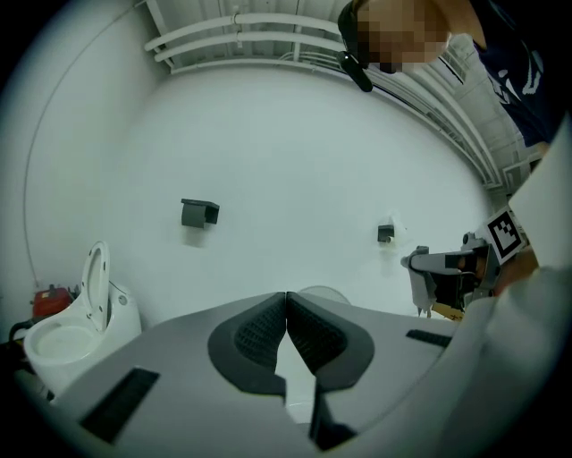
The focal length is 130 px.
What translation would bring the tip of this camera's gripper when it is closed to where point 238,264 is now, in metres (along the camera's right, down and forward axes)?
(-0.280, 0.158, 0.614)

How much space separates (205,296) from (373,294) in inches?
43.25

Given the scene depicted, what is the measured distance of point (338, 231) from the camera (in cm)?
79.8

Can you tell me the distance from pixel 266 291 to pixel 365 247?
0.685 metres

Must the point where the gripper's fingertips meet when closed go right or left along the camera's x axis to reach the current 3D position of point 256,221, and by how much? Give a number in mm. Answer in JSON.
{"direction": "left", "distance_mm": 175}

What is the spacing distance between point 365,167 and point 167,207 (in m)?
1.396

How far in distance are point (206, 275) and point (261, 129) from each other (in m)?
1.011

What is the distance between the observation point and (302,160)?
81.3 cm

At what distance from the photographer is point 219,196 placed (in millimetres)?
748

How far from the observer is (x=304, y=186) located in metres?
0.800

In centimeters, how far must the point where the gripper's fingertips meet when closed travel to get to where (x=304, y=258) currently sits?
67.1

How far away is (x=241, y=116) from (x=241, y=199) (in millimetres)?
662

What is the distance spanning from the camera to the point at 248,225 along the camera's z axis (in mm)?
749

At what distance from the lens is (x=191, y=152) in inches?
29.64

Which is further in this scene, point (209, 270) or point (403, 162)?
point (403, 162)

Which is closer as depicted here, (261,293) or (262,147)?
(261,293)

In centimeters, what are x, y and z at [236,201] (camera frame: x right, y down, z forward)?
(-29.2, -14.9, 75.5)

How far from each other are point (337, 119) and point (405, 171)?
0.744 m

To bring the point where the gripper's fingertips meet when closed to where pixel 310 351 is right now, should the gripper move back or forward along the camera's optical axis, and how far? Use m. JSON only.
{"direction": "back", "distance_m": 0.037}

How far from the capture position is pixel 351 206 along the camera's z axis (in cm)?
82.2

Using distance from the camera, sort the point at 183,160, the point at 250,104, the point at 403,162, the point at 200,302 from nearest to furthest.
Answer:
the point at 200,302 → the point at 183,160 → the point at 250,104 → the point at 403,162

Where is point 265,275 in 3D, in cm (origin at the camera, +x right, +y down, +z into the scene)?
(-11.6, 27.2, 73.2)

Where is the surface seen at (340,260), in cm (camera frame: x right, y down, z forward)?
(33.0, 20.8, 78.3)

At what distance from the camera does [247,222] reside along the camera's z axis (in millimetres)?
750

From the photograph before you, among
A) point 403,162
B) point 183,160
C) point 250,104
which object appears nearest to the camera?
point 183,160

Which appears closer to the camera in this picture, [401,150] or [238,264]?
[238,264]

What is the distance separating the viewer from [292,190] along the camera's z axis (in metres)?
0.790
